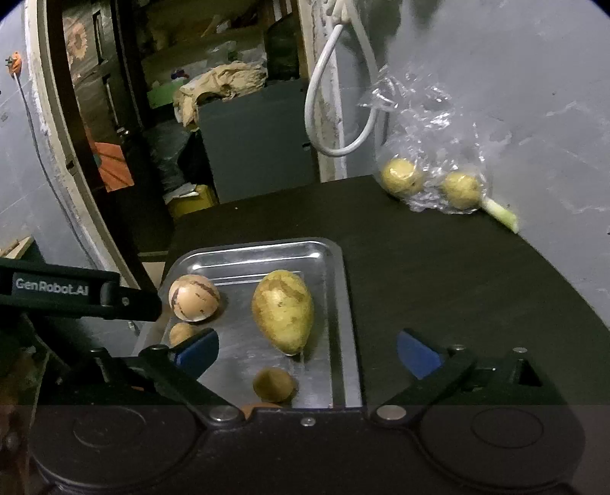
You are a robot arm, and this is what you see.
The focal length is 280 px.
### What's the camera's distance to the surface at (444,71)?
35.9 cm

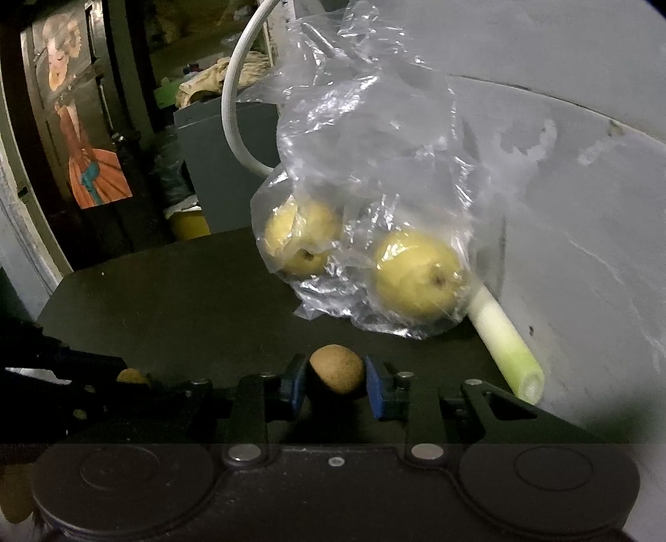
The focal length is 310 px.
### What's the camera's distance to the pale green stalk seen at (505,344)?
15.1 cm

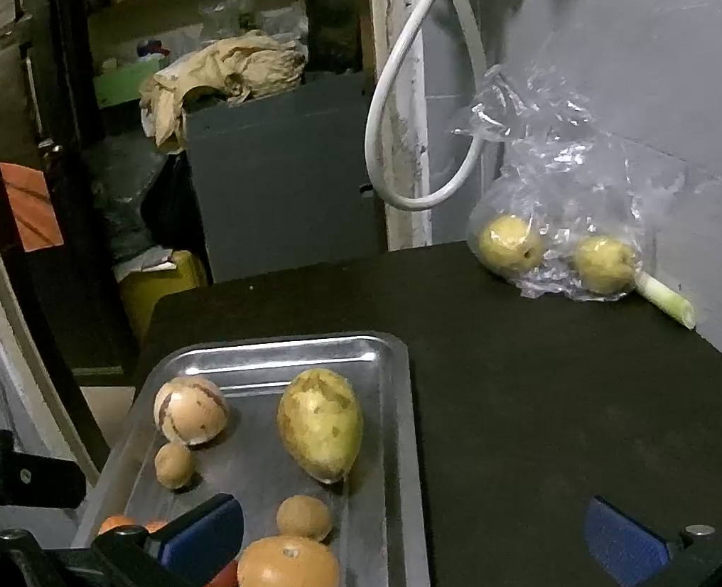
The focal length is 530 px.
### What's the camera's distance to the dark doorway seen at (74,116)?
144.5 cm

